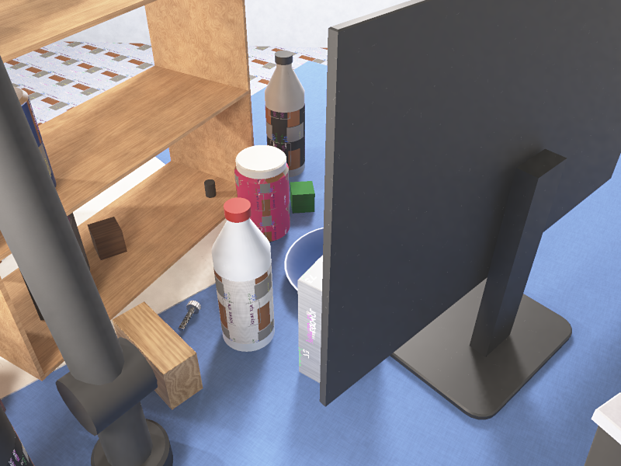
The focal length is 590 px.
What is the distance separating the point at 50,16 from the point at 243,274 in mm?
346

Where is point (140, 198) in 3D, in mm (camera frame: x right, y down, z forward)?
(-293, -59, 1010)

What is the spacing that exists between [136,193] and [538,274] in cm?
67.2

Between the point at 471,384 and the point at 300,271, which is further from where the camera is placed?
the point at 300,271

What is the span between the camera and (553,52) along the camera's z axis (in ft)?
1.722

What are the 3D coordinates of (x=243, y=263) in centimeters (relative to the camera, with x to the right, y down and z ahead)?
(-7.6, 3.5, 66.9)

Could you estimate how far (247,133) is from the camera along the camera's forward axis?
96.6 centimetres

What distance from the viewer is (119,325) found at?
0.706 m

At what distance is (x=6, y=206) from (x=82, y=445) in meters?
0.351

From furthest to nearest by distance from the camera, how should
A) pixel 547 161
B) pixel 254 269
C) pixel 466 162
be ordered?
pixel 254 269
pixel 547 161
pixel 466 162

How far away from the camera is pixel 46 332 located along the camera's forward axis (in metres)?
0.774

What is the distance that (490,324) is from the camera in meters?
0.710

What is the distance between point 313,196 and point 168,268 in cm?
26.5

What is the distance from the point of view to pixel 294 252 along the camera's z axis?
2.898 ft

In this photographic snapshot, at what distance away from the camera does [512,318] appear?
2.438 ft

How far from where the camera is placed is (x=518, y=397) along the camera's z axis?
708mm

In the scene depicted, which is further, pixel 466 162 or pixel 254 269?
pixel 254 269
